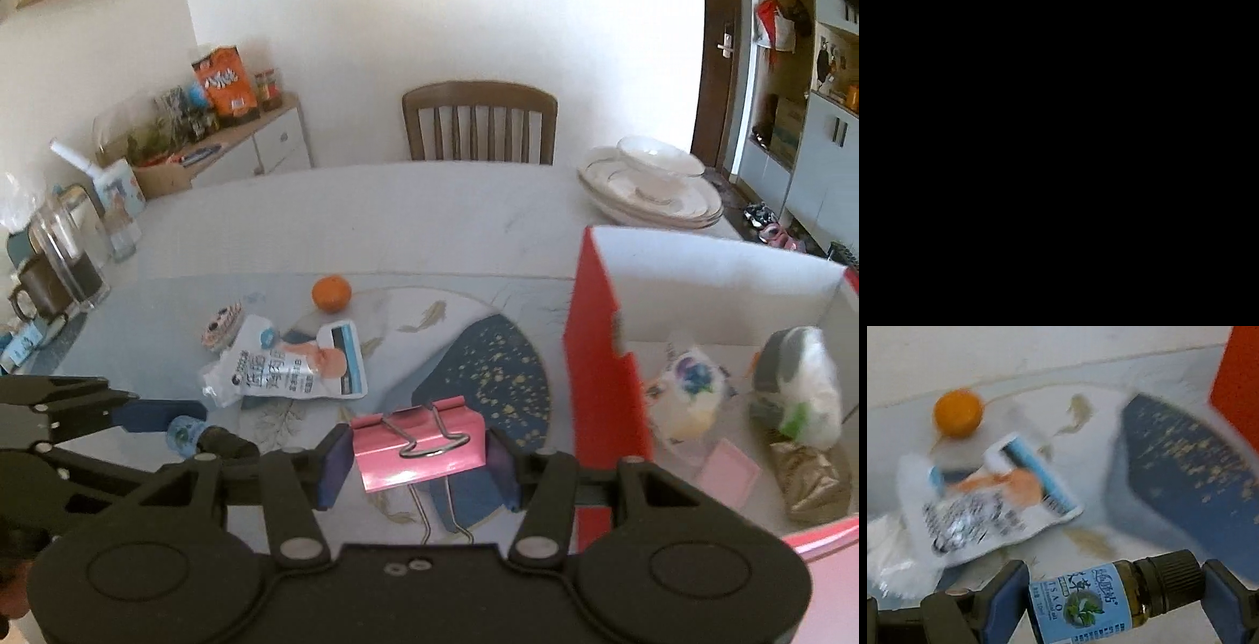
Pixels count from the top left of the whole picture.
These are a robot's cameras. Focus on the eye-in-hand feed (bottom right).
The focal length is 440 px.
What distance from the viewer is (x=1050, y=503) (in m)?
0.286

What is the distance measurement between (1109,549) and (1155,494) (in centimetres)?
5.8

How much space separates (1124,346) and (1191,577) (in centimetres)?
33.7

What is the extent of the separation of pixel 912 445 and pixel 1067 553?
0.142 metres

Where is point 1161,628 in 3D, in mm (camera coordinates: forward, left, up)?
(234, -53, -80)

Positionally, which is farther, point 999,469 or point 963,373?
point 963,373

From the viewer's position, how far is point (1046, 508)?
28.4 centimetres

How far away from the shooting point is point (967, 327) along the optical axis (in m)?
0.427

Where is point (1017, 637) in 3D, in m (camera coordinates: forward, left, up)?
(0.227, 0.025, -0.080)

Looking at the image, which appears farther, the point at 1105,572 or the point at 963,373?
the point at 963,373

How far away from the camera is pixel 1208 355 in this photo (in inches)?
16.99

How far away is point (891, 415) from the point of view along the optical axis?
33.3cm

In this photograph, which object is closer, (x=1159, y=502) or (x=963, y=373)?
(x=1159, y=502)

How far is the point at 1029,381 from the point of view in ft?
1.228

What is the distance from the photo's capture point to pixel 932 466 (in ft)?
0.835

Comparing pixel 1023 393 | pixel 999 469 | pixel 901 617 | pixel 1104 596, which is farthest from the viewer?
pixel 1023 393

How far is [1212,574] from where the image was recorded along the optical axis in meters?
0.125

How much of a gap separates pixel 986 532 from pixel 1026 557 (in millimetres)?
30

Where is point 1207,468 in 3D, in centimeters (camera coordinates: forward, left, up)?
(31.9, -10.7, 1.2)

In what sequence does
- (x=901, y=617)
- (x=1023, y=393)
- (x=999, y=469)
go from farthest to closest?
(x=1023, y=393) > (x=999, y=469) > (x=901, y=617)

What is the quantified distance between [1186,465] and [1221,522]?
55 millimetres

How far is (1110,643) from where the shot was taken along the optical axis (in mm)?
227

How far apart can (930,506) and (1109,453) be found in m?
0.142
